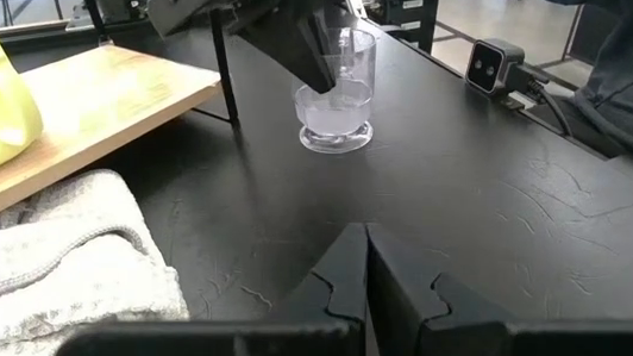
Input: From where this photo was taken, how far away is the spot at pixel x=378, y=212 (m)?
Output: I'd say 0.277 meters.
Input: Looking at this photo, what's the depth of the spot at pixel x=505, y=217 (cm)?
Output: It's roughly 26.4 centimeters from the lens.
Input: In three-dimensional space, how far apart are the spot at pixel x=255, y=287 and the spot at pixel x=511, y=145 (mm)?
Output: I get 246 millimeters.
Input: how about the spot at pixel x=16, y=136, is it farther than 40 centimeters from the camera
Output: No.
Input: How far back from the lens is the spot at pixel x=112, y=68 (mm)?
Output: About 406 millimeters from the camera.
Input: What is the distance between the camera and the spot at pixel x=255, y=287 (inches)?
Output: I'd say 9.2 inches.
